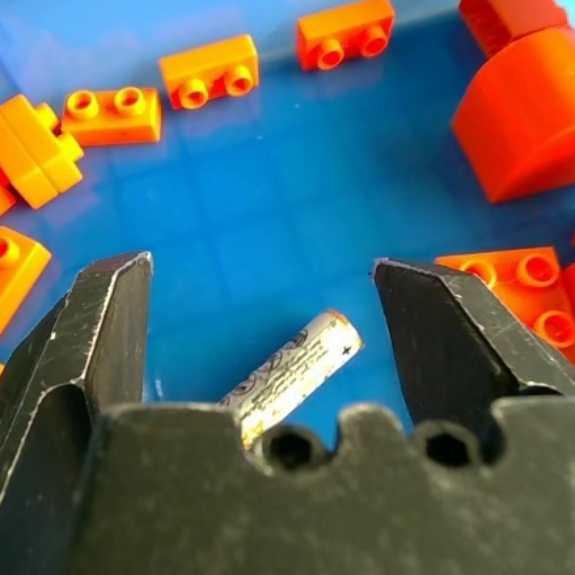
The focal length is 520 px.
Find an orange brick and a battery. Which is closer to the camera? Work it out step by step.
Orange brick: at (218, 70), depth ≈ 16.4 cm
Battery: at (322, 346), depth ≈ 12.4 cm
Depths: 12.4 < 16.4
Closer to the camera: battery
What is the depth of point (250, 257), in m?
0.15
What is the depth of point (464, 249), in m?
0.14
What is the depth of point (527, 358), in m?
0.06
